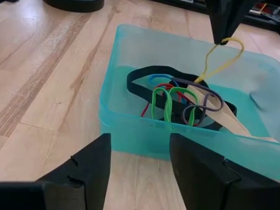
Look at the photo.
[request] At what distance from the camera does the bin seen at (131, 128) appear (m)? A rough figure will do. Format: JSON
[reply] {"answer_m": 0.19}
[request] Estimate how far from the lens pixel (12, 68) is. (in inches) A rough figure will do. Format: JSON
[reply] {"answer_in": 11}
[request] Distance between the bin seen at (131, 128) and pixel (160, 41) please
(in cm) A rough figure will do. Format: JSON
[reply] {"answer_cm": 18}
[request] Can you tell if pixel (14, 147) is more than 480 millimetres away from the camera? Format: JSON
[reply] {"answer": false}
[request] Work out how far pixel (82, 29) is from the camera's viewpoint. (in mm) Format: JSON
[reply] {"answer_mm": 399}
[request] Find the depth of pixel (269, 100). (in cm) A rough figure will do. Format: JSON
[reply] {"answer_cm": 33}
